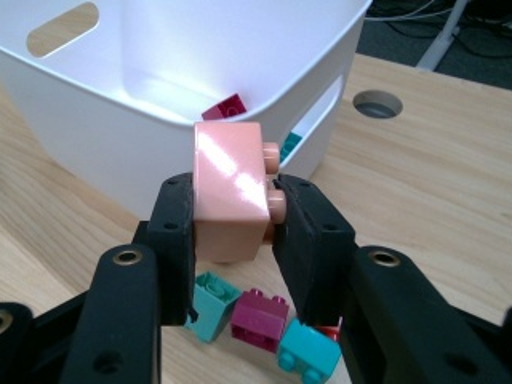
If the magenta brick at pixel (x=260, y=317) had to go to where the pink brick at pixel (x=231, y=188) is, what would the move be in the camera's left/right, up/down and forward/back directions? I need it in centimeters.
Left: 2.6 cm, up: 7.7 cm, back: 11.7 cm
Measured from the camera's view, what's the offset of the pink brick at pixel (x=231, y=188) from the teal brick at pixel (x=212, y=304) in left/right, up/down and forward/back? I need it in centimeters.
Right: 0.3 cm, up: 7.2 cm, back: 12.8 cm
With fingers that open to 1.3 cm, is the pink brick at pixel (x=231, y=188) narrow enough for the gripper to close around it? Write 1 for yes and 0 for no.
0
